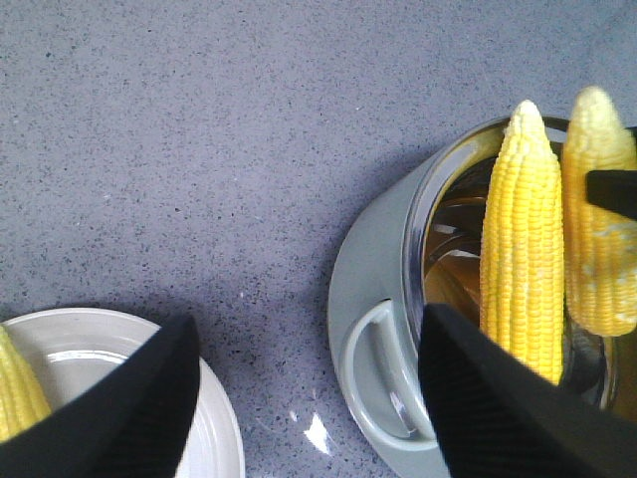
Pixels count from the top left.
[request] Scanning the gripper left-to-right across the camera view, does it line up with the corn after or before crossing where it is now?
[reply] after
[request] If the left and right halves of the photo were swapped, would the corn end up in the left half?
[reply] yes
